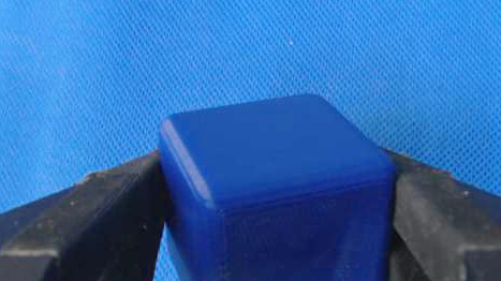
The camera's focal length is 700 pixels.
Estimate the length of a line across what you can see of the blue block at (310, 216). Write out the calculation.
Real size ≈ 4.5 cm
Edge pixels: (171, 238), (391, 204)
Size in pixels = √((391 - 171)² + (238 - 204)²) = 223 px
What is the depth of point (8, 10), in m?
0.213
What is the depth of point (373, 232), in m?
0.134
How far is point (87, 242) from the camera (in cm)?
10.5
